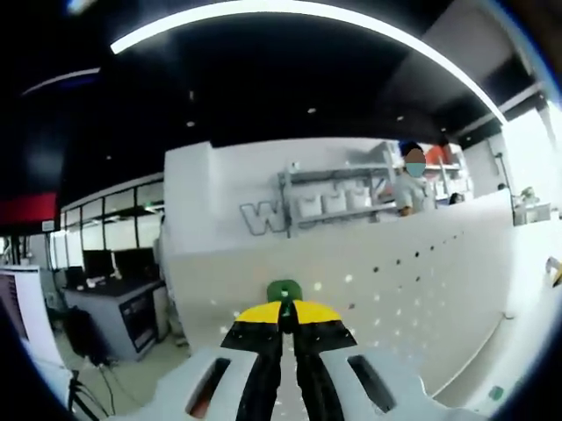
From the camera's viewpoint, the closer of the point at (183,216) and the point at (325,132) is the point at (183,216).
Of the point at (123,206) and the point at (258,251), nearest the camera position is the point at (258,251).
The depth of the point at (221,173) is 2.58 m.
